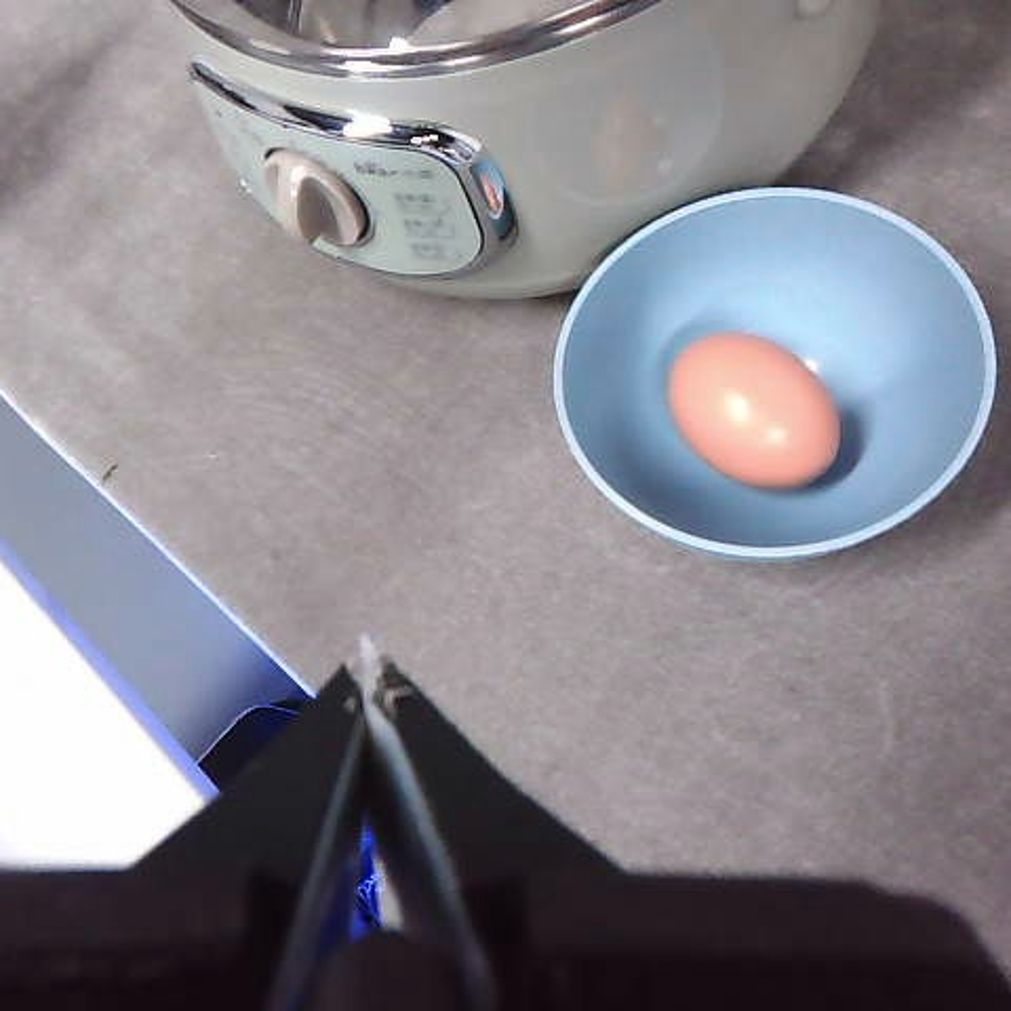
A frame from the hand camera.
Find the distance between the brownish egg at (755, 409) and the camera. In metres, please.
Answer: Its depth is about 0.298 m.
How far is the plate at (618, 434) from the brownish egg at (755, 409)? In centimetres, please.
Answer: It comes to 4.3 cm.
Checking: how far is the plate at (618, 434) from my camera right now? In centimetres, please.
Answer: Estimated at 32.0 cm.
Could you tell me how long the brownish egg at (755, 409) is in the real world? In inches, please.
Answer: Estimated 2.3 in.
